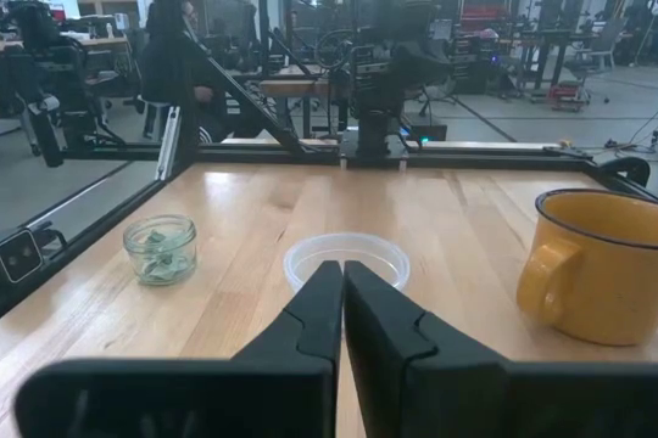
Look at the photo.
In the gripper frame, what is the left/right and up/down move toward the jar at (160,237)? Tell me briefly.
Shift 0.163 meters to the left and 0.109 meters down.

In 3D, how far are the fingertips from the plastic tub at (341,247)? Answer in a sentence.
The distance separating the plastic tub at (341,247) from the fingertips is 0.271 meters.

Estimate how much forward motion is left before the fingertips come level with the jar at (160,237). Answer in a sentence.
Along where the gripper points, the separation between its tips and the jar at (160,237) is 0.292 meters.

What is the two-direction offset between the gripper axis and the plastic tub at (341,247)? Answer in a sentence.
It's 0.027 meters to the right and 0.101 meters down in the gripper's frame.

